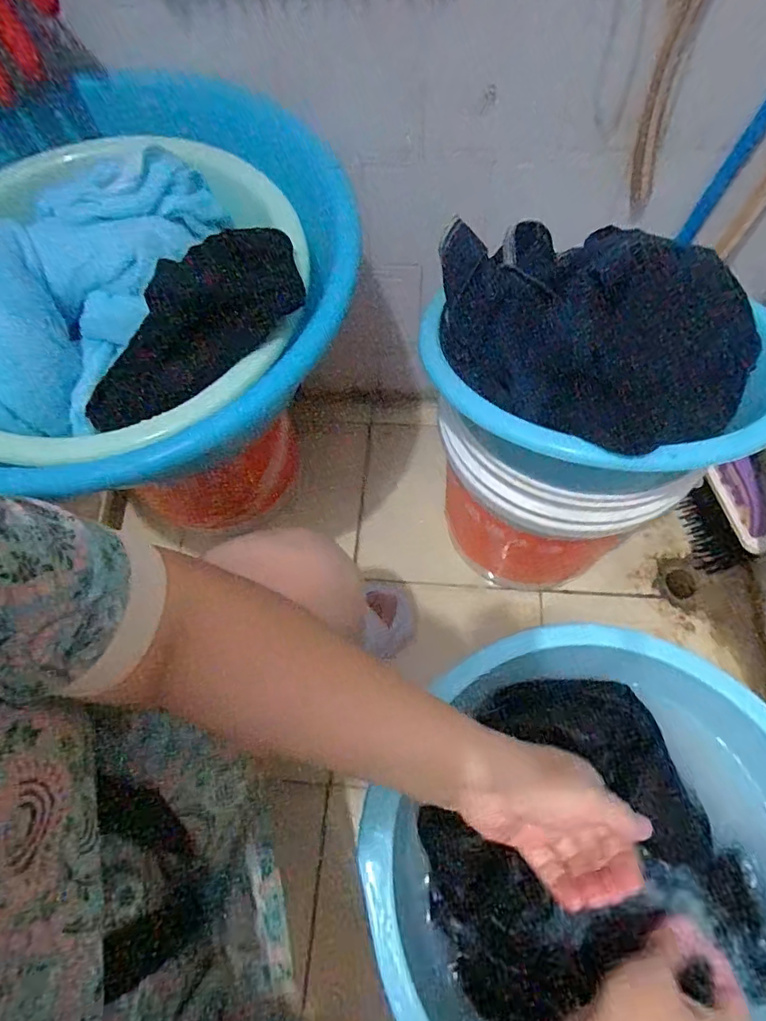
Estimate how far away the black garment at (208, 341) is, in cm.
47.6
